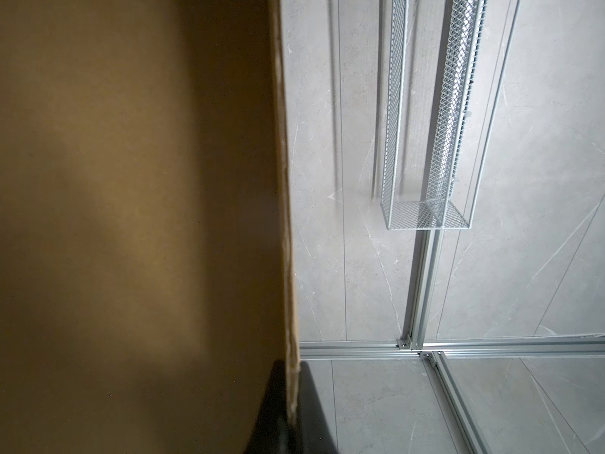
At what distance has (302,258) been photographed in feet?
2.01

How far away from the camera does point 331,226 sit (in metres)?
0.57

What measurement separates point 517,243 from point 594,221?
14.3 centimetres

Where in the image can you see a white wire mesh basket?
(425,118)

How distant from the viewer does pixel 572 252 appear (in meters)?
0.59

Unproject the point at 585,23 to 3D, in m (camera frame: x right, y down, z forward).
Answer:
(0.427, -0.288, 0.406)

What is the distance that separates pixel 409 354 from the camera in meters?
0.72

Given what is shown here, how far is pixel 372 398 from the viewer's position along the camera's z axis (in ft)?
2.13

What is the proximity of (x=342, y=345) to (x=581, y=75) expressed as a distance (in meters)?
0.72

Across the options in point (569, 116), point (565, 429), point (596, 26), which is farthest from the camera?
point (565, 429)

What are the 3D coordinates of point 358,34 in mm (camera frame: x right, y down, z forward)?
(90, -291, 417)

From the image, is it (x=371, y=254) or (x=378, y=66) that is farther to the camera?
(x=371, y=254)

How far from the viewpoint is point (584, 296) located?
25.68 inches

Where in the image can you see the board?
(102, 197)

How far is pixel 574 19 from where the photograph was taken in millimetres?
404

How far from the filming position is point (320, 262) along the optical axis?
0.62 metres

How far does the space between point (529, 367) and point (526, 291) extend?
0.658 ft

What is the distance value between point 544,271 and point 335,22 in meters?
0.69

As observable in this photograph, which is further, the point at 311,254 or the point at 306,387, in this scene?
the point at 311,254
